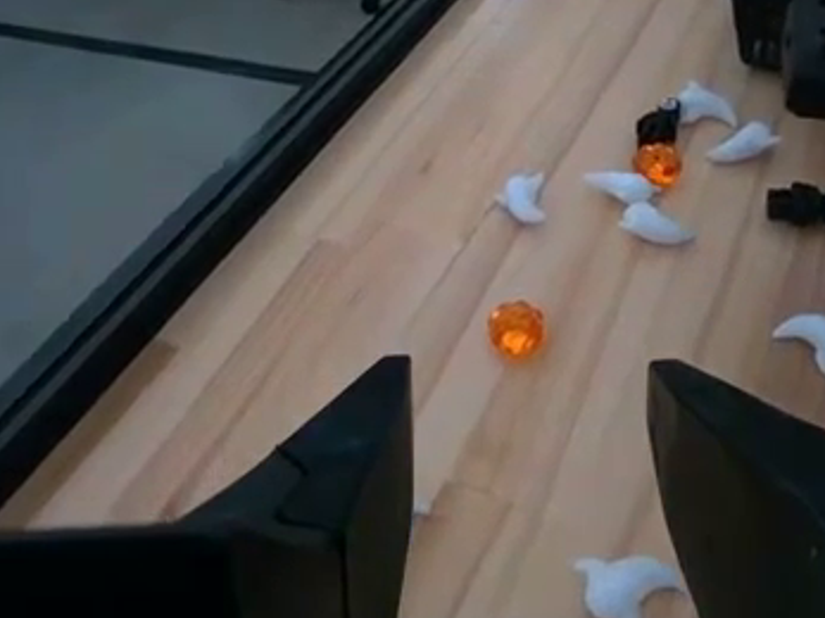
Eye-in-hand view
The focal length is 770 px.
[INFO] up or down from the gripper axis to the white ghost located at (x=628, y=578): Down.
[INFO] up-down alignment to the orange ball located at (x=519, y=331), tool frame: Down 7.3 cm.
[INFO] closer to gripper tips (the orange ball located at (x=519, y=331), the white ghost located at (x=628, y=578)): The white ghost.
